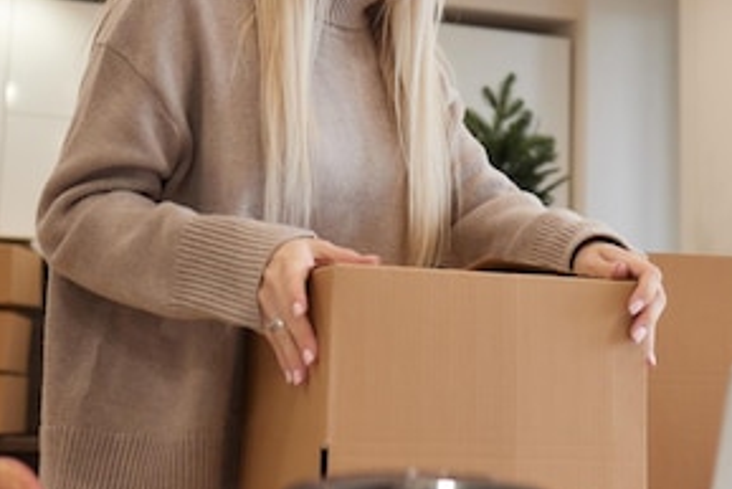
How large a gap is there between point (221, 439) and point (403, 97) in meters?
0.33

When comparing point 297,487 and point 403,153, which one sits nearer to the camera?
point 297,487

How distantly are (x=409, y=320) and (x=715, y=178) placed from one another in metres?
2.95

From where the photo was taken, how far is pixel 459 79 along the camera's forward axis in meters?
4.33

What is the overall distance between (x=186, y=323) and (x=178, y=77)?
0.60 feet

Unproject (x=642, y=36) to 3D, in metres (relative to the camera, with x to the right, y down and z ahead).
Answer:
(0.81, -0.61, 4.53)

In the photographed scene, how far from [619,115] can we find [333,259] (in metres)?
3.56

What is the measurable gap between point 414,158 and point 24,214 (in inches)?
115

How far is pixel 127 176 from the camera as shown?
3.81 ft

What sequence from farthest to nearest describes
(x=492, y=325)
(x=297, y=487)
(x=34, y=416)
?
(x=34, y=416) > (x=492, y=325) > (x=297, y=487)

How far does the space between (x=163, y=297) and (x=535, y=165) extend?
2831 millimetres

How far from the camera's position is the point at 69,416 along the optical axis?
3.90 ft

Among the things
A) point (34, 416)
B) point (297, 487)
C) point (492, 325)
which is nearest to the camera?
point (297, 487)

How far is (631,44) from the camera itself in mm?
4509

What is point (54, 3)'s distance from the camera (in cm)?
413

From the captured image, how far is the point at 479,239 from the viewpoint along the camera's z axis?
1297 millimetres

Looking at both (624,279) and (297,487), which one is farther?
(624,279)

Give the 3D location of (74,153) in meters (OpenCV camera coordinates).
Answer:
(-0.21, -0.07, 1.16)

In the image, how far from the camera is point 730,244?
3.73m

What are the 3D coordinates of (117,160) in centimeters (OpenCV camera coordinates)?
(-18, -6, 114)

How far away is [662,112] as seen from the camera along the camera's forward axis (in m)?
4.53

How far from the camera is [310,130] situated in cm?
121
